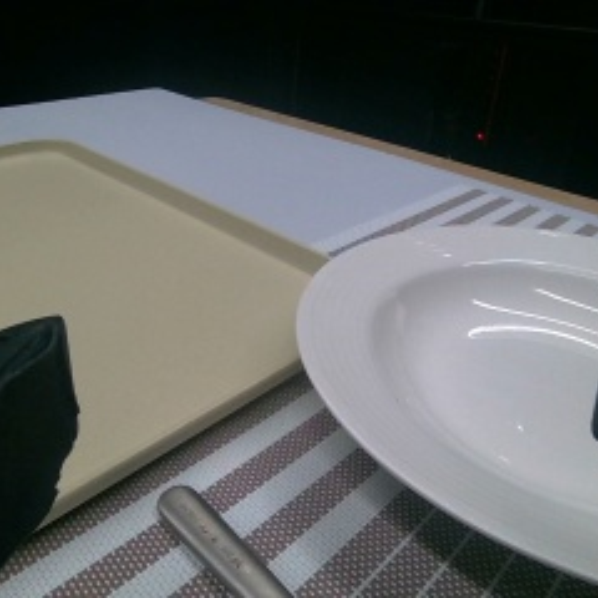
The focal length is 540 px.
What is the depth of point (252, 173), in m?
0.469
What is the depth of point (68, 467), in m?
0.180
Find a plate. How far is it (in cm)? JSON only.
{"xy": [454, 317], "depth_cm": 25.5}
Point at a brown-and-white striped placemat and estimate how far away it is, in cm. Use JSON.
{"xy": [352, 539], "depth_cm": 16.4}
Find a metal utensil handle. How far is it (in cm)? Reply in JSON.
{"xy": [193, 519], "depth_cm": 16.3}
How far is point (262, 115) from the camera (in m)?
0.698
